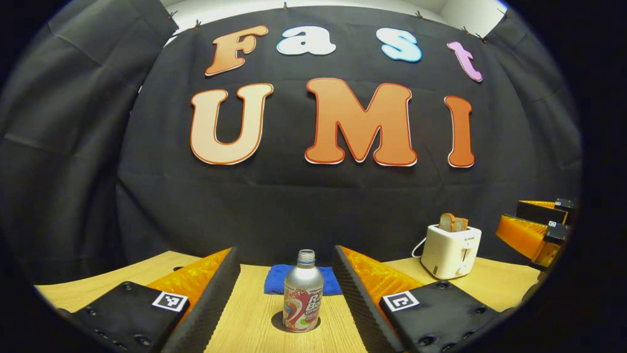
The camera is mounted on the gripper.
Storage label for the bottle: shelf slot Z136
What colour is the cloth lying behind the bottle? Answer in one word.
Blue

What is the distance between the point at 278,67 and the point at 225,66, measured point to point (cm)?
21.9 centimetres

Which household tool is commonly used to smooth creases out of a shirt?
A clothes iron

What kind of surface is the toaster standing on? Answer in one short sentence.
It is standing on a light wooden tabletop.

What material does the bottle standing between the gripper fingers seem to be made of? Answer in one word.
Metal

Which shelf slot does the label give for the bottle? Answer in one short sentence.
The label gives shelf slot Z136 for the bottle.

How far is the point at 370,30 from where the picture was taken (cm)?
59.9 centimetres

